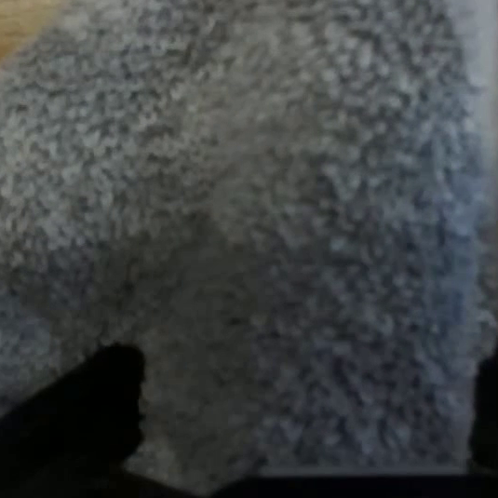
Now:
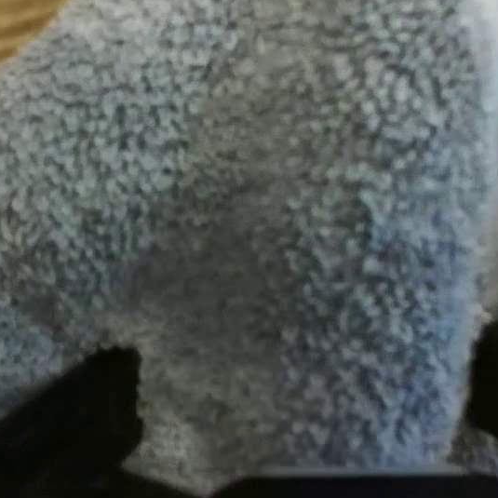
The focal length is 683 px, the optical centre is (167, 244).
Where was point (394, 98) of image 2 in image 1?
moved
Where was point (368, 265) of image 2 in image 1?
moved
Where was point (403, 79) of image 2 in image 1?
moved
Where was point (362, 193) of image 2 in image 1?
moved
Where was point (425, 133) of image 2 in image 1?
moved
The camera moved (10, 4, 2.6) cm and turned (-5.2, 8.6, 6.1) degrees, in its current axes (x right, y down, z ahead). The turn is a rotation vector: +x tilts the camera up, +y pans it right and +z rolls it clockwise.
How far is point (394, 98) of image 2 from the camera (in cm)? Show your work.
Match in image 1: it moved, so can't triangulate
Estimated depth ≈ 11.4 cm
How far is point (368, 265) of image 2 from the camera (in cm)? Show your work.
Match in image 1: it moved, so can't triangulate
Estimated depth ≈ 12.0 cm
